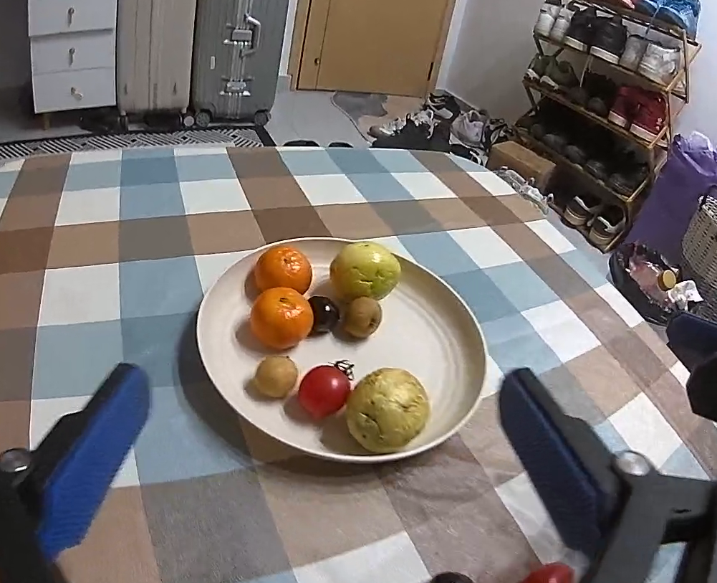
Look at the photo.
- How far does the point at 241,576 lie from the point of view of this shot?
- 21.5 centimeters
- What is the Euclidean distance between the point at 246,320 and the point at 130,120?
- 186.1 centimeters
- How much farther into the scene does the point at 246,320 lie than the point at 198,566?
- 15.2 centimeters
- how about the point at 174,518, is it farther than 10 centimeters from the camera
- yes
